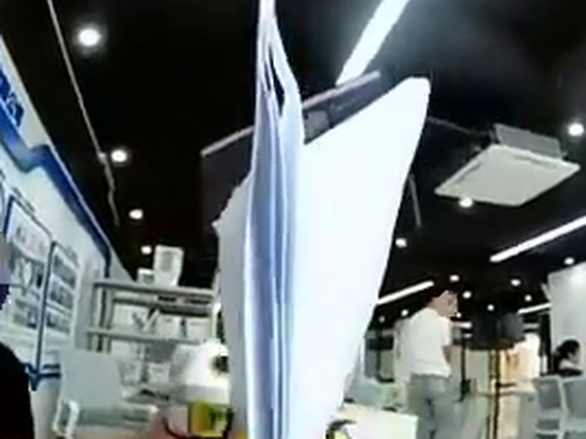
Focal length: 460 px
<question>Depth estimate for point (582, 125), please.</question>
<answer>About 119.7 in</answer>
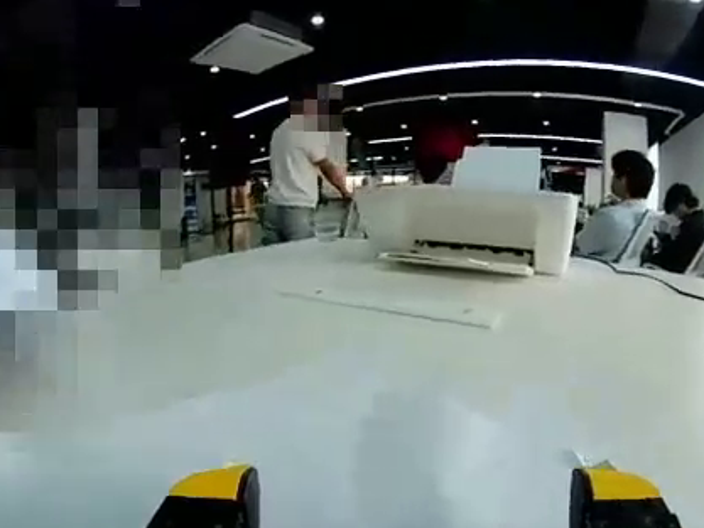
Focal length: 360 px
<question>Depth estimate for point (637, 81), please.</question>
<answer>About 118.5 in</answer>
